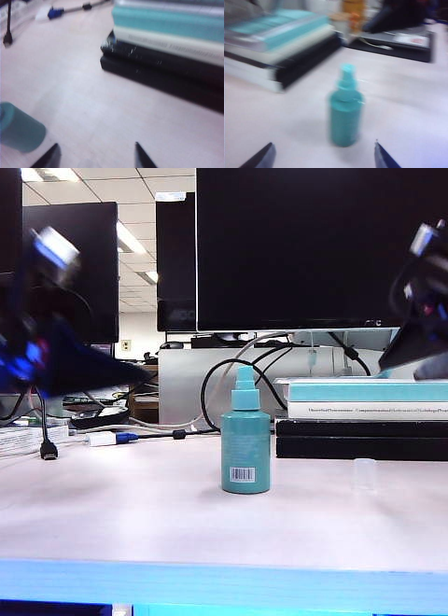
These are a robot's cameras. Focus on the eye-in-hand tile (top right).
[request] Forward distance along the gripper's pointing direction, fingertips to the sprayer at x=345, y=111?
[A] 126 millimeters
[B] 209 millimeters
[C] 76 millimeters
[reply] [C] 76 millimeters
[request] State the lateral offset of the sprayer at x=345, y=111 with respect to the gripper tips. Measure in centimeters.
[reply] 1.6 centimeters right
